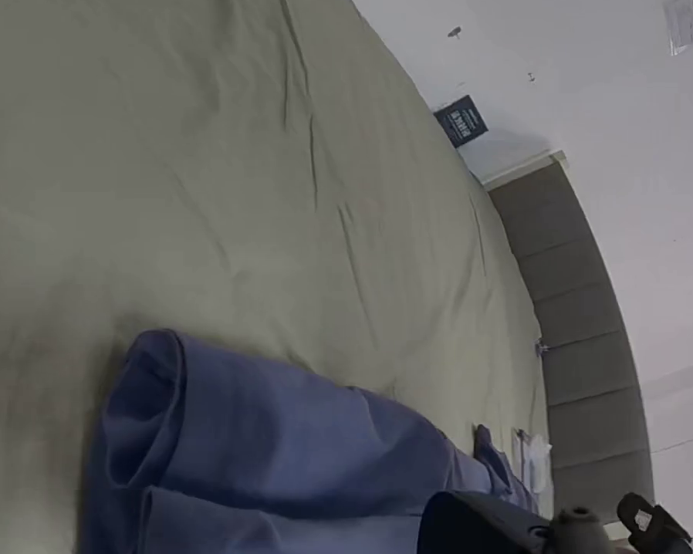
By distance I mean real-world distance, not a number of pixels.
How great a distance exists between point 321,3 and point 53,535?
72.8 centimetres

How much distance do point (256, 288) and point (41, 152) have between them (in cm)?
12.7

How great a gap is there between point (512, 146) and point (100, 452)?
1651mm

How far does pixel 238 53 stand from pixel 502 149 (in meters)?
1.422

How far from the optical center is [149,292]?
0.534 feet

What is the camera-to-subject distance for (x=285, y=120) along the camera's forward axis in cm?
32.6

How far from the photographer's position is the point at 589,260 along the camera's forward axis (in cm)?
125.6

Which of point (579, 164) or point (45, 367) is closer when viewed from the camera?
point (45, 367)

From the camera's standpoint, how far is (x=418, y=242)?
0.525m

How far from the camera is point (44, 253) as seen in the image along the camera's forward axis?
0.126 metres

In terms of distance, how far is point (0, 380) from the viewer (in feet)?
0.324

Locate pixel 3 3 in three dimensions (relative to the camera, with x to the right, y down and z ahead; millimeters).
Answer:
(-146, -134, 133)

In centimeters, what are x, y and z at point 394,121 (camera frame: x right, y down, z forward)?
(8.5, -24.0, 67.0)

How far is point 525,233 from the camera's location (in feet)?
4.608

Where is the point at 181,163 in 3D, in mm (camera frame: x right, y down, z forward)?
(-81, -59, 206)

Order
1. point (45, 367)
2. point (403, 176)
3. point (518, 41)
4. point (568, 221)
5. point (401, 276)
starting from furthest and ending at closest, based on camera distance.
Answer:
point (568, 221)
point (518, 41)
point (403, 176)
point (401, 276)
point (45, 367)

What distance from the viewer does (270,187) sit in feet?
0.893

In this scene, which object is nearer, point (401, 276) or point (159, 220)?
point (159, 220)

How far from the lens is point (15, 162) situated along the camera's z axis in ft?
0.407

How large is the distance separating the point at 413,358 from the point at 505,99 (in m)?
1.250

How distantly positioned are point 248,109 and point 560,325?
1184 millimetres

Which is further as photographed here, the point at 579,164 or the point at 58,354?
the point at 579,164

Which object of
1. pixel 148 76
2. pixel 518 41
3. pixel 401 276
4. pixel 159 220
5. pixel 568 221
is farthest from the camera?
pixel 568 221
